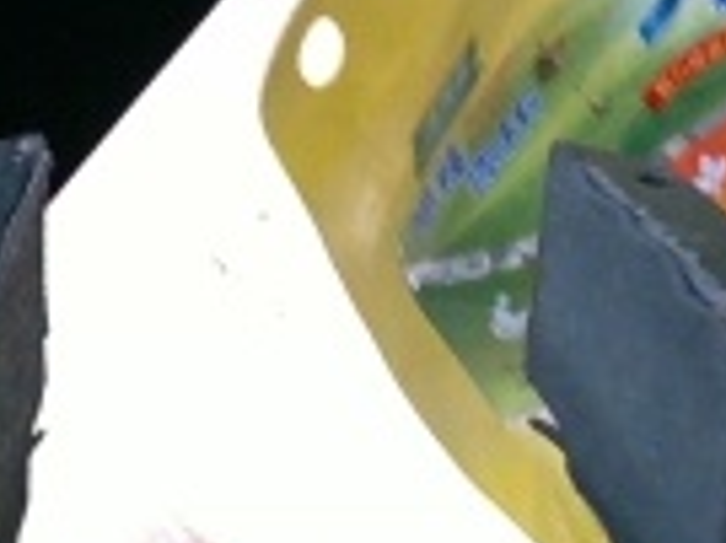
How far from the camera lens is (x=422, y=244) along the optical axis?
0.156 meters

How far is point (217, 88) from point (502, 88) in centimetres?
34.4

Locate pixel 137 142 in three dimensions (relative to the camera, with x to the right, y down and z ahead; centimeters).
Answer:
(-9.9, -5.6, 50.0)

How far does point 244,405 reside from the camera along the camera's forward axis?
39.4cm

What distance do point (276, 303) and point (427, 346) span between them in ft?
0.821

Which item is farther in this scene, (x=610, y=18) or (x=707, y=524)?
(x=610, y=18)

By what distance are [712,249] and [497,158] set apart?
0.081 meters

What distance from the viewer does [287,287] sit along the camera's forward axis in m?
0.411

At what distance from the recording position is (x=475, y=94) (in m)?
0.155

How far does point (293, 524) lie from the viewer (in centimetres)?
36.1

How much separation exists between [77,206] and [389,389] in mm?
195

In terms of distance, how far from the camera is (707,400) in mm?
80

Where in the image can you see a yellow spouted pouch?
(680,2)

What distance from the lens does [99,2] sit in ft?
3.563

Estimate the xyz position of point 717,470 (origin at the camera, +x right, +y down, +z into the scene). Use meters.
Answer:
(0.022, 0.012, 0.080)

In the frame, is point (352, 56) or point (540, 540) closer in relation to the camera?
point (352, 56)

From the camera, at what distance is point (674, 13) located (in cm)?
17.7

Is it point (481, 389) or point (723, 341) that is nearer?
point (723, 341)
